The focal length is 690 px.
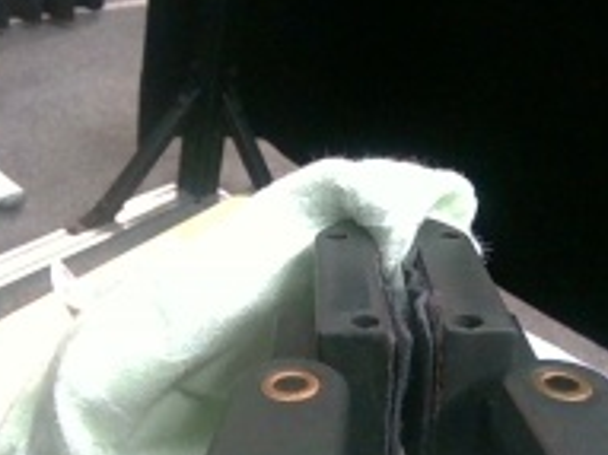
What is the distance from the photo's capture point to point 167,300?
11.0 cm

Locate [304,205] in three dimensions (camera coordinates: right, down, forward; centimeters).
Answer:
(0.0, -0.4, 11.3)

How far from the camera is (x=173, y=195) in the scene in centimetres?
183.8

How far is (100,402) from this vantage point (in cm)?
10.6

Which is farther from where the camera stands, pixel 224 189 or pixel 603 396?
pixel 224 189

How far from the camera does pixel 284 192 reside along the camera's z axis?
0.114 meters

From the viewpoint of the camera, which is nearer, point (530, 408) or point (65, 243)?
point (530, 408)

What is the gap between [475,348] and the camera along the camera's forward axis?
7.8 cm

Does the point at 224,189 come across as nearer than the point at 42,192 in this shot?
No

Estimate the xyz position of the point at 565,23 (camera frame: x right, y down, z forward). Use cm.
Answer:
(45.0, -35.0, 119.1)

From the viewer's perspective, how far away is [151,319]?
109 millimetres

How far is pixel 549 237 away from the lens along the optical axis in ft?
4.447

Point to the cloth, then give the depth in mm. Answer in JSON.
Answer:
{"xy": [173, 335], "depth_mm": 107}

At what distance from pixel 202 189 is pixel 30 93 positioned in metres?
0.710

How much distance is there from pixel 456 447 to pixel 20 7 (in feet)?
8.892

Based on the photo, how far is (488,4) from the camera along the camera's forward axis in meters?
1.265

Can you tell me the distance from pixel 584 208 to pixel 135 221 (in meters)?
1.034

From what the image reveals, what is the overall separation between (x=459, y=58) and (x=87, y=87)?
1354mm
